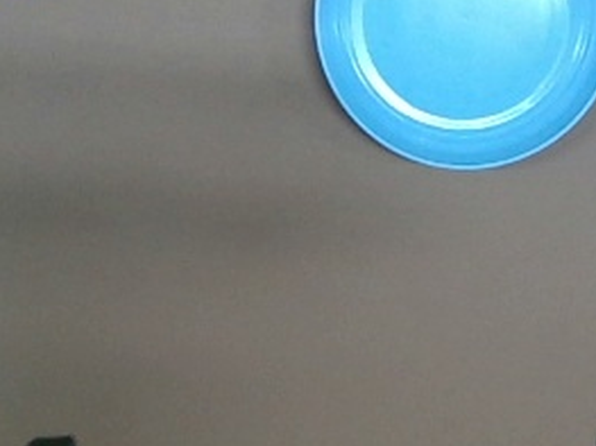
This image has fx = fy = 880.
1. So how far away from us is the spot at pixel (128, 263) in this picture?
639 millimeters
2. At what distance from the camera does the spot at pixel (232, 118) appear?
603 millimeters
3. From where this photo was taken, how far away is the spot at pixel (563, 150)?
584 millimeters
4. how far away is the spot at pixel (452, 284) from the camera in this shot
619 millimeters
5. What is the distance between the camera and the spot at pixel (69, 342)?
661 millimeters
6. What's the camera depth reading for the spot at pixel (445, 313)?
625 millimeters
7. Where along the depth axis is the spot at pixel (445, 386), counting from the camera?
640 millimeters
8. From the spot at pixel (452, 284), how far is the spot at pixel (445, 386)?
77 millimeters
